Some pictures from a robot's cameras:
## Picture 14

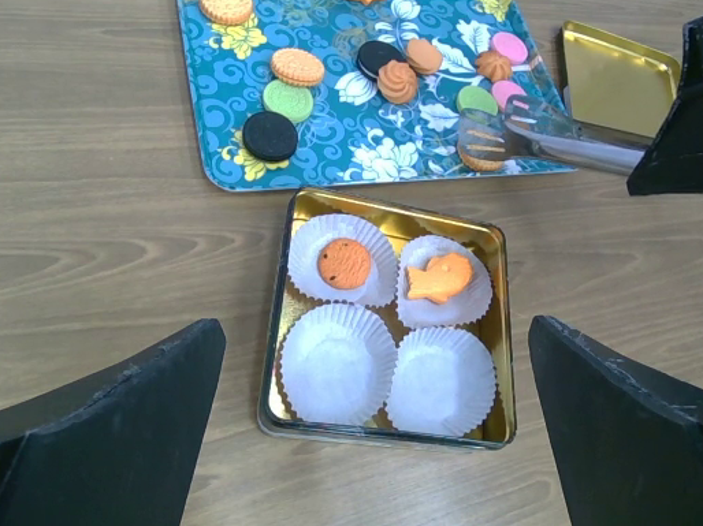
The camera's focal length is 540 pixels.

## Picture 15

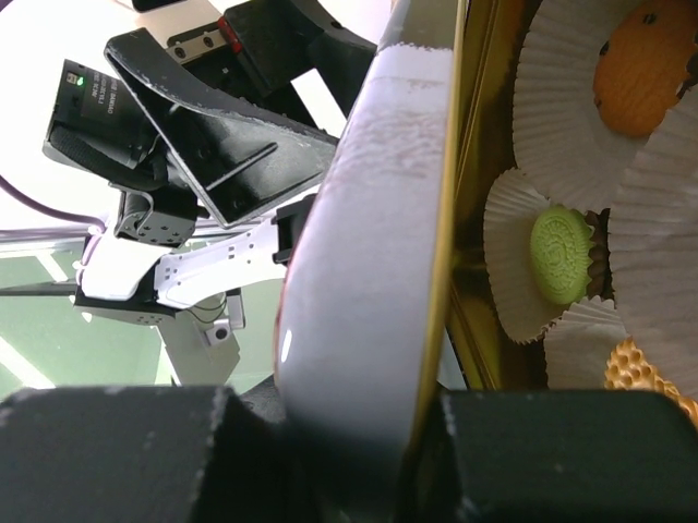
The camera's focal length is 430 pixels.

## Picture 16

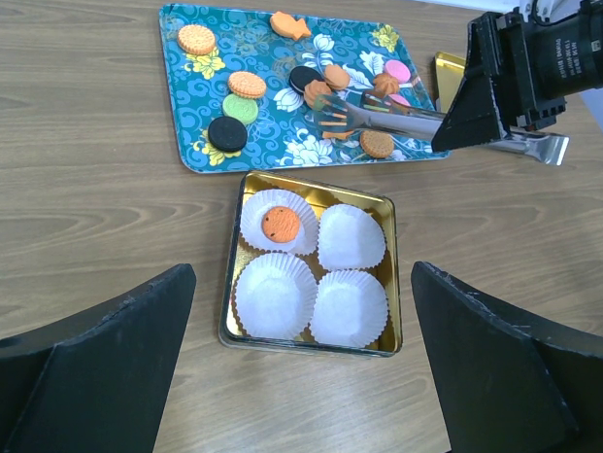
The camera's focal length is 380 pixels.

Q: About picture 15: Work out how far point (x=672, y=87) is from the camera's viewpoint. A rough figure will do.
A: 13 centimeters, roughly.
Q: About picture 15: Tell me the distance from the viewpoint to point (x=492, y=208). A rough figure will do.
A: Roughly 23 centimeters.
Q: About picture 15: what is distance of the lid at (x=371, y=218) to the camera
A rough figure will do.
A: It's 6 centimeters away.
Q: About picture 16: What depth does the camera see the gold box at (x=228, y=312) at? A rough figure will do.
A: About 35 centimeters.
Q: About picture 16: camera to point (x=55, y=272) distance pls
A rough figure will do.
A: Point (x=55, y=272) sits about 34 centimeters away.
